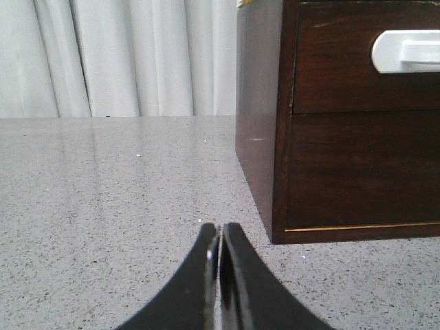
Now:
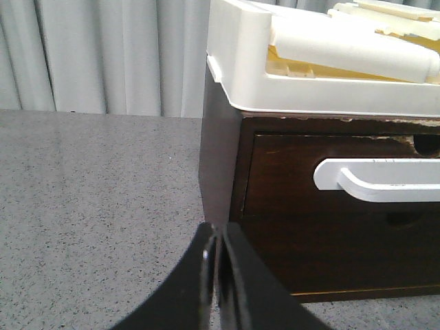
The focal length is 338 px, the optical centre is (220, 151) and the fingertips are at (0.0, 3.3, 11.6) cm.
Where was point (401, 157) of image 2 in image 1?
out of view
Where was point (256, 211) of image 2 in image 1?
[308, 108]
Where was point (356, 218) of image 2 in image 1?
[428, 117]
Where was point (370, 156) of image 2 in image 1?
[436, 27]
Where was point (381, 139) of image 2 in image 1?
out of view
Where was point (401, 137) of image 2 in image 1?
out of view
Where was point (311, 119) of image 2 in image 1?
out of view
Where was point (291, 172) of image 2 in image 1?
[344, 52]
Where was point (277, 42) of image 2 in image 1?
out of view
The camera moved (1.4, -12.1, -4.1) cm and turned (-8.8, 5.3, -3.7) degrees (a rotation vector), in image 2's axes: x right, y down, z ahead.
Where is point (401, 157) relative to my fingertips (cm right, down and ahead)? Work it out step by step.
Match in image 1: out of view, so can't triangulate
Depth by eye ≈ 29.2 cm
Right of the camera ≈ 15.4 cm
Down from the camera ≈ 0.6 cm
Offset = (right, down, depth) − fingertips = (15.4, 0.6, 29.2) − (0.0, 3.3, 11.6) = (15.4, -2.7, 17.6) cm
Between the fingers? no
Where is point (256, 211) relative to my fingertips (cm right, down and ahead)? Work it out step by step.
Match in image 1: (308, 108)
Lens distortion: small
Corrected for the turn = (308, 108) rotated by (8.8, -5.3, 3.7) degrees = (282, 60)
Shift in y = 60 − 211 = -151 px
Pixels from centre = 60 − 151 = -91 px
Depth = (focal length × move down − pixels from centre × move ahead) ÷ shift = (338 × (-12.1) − (-91) × (-4.1)) ÷ (-151) = (-4089.8 − 373.1) ÷ (-151) = -4462.9 ÷ (-151) = 29.6 cm
Right of the camera = (x − centre x) × depth ÷ focal length = (256 − 220) × 29.6 ÷ 338 = 3.2 cm
Down from the camera = (y − centre y) × depth ÷ focal length = (211 − 151) × 29.6 ÷ 338 = 5.3 cm
Offset = (right, down, depth) − fingertips = (3.2, 5.3, 29.6) − (0.0, 3.3, 11.6) = (3.2, 2.0, 18.0) cm
Between the fingers? no
